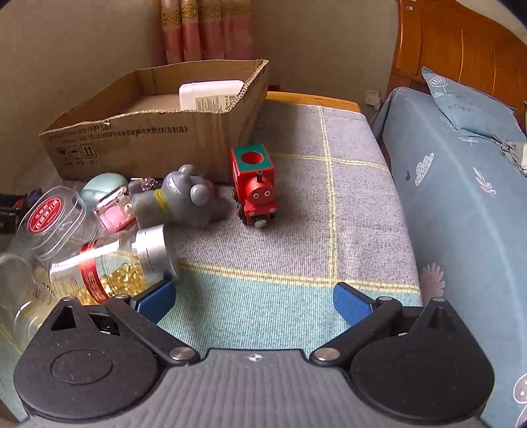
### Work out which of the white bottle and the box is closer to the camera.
box

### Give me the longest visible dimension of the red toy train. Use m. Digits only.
0.066

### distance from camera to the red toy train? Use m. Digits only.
0.175

